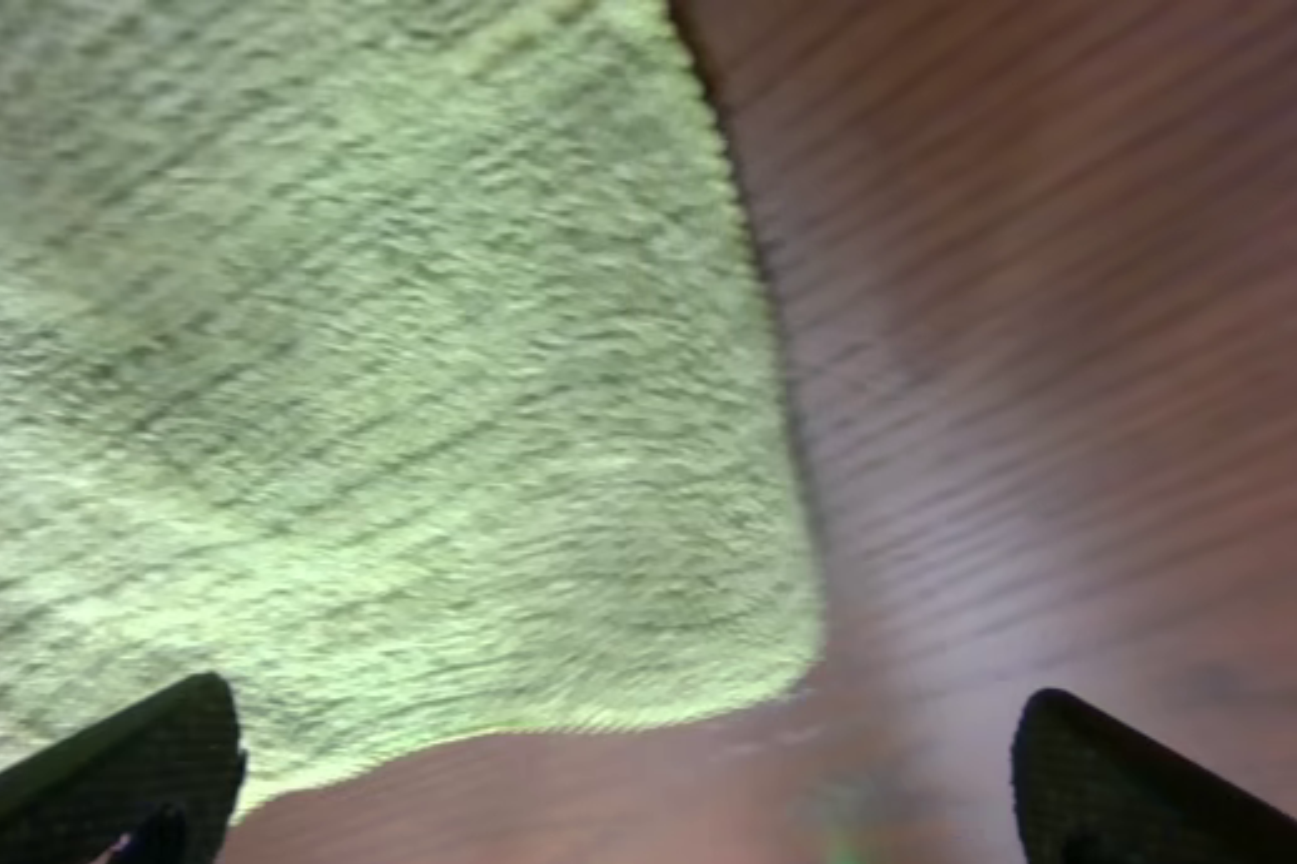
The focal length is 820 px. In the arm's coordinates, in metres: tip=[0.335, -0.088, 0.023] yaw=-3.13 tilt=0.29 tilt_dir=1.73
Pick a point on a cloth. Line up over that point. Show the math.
Cloth: pixel (306, 386)
Going straight down, the gripper lands at: (609, 551)
Error right in the picture ≈ -0.038 m
Error up in the picture ≈ 0.027 m
Picture right, in the arm's axes = (cos(yaw), sin(yaw)) = (cos(-3.13), sin(-3.13)) = (-1.000, -0.012)
Picture up, in the arm's axes = (-sin(yaw), cos(yaw)) = (0.012, -1.000)
Move = error right × picture right + error up × picture up = -0.038 × (-1.000, -0.012) + 0.027 × (0.012, -1.000) = (0.038, -0.027) m
Goal = tip + move = (0.335, -0.088) + (0.038, -0.027) = (0.373, -0.115) m
Length of the move = √(0.038² + (-0.027)²) = 0.047 m
Lined up already (within 0.02 m)? 0.047 ≥ 0.02, so no
